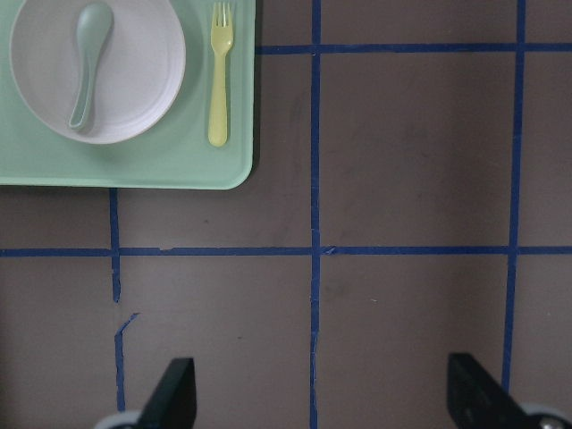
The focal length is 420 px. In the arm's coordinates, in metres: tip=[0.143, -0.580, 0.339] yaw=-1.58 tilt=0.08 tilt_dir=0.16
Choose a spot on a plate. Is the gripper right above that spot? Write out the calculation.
Plate: pixel (139, 75)
Where the gripper would land: (304, 256)
Gap right in the image: about -0.188 m
Gap up in the image: about 0.217 m
Image right, in the arm's axes = (cos(yaw), sin(yaw)) = (cos(-1.58), sin(-1.58)) = (-0.009, -1.000)
Image up, in the arm's axes = (-sin(yaw), cos(yaw)) = (1.000, -0.009)
Move = gap right * image right + gap up * image up = -0.188 * (-0.009, -1.000) + 0.217 * (1.000, -0.009) = (0.219, 0.186) m
Goal = tip + move = (0.143, -0.580) + (0.219, 0.186) = (0.362, -0.394) m
Distance to move = sqrt(0.219^2 + 0.186^2) = 0.287 m
Lined up (within 0.02 m)? 0.287 >= 0.02, so no
